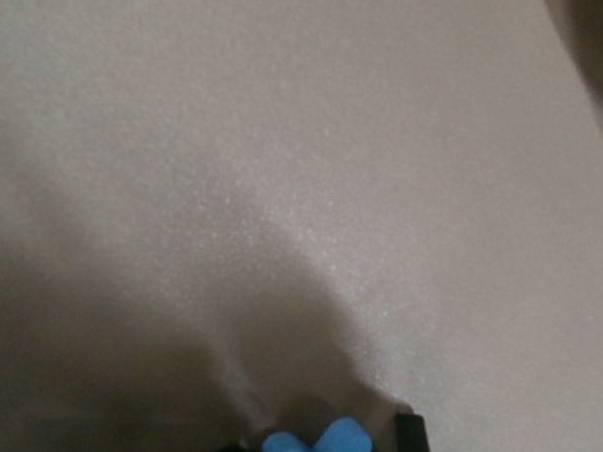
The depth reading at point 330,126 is 13.1 cm.
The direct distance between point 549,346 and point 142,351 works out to 10.5 cm.
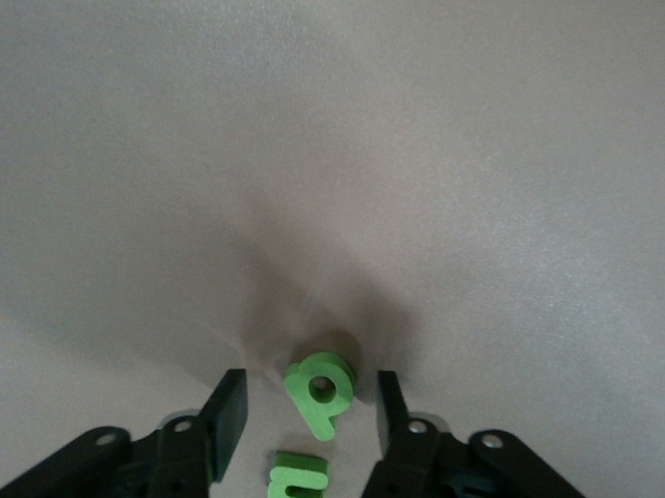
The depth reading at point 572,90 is 13.1 cm.
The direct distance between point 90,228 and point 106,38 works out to 6.6 cm.
